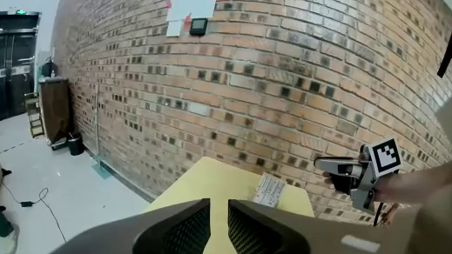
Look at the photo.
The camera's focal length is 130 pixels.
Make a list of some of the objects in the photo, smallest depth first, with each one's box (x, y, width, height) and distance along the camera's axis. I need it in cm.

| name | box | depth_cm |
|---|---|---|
| black square device | [190, 18, 18, 18] | 53.4 |
| white paper sheet | [166, 20, 17, 17] | 58.0 |

